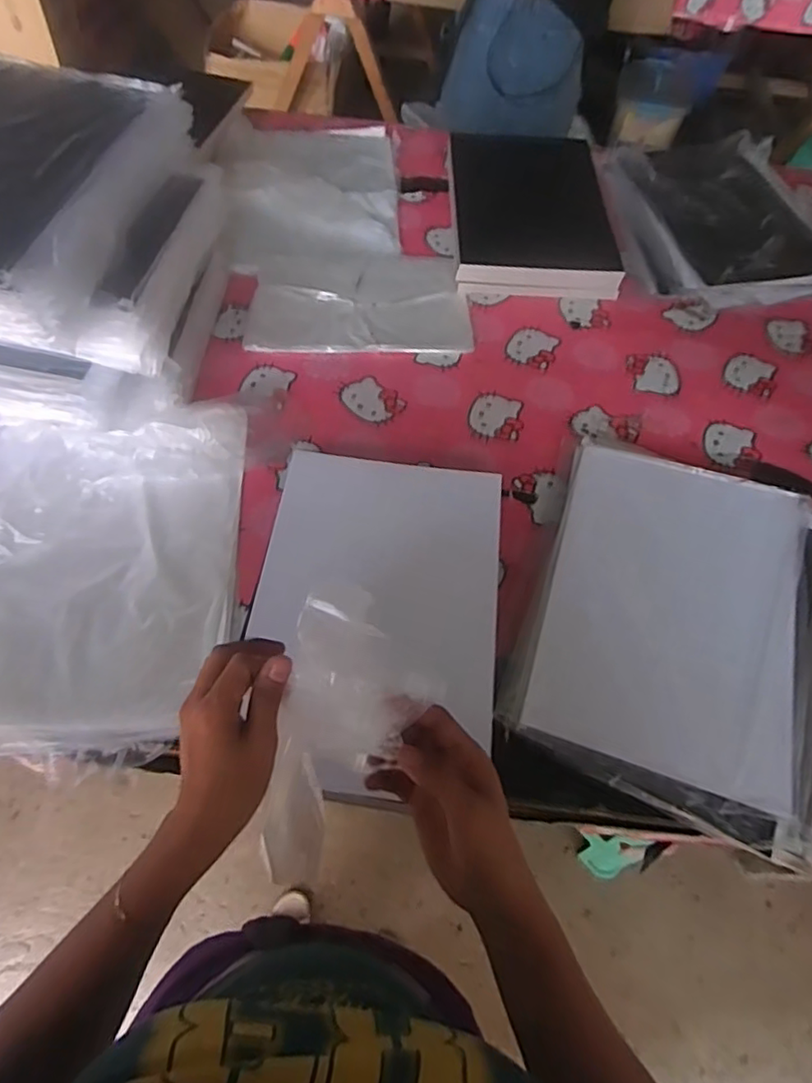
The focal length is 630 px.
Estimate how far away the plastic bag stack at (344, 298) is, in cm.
94.6
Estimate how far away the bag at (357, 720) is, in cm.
43.8
